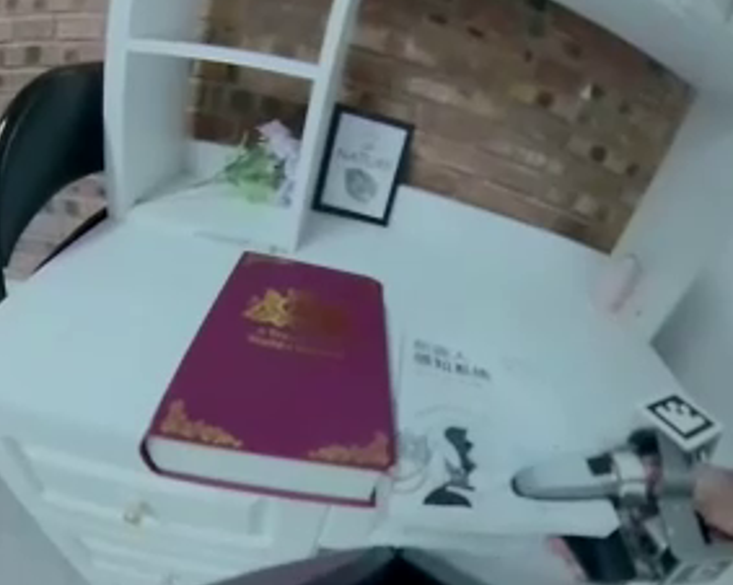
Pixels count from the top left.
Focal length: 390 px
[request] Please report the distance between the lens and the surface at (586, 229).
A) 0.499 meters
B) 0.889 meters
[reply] B
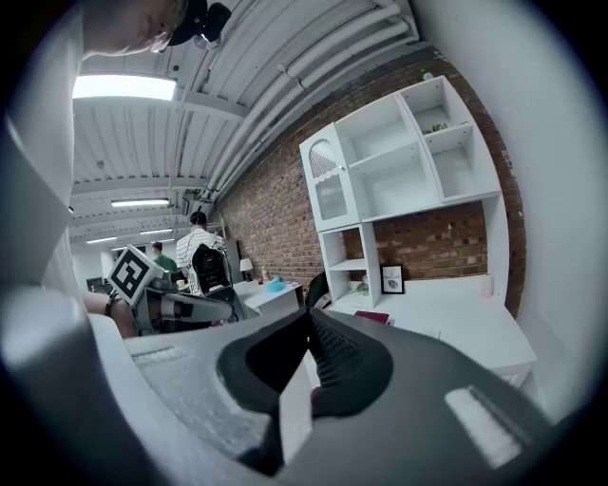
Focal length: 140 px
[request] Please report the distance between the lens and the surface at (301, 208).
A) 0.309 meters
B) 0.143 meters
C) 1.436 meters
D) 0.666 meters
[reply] C
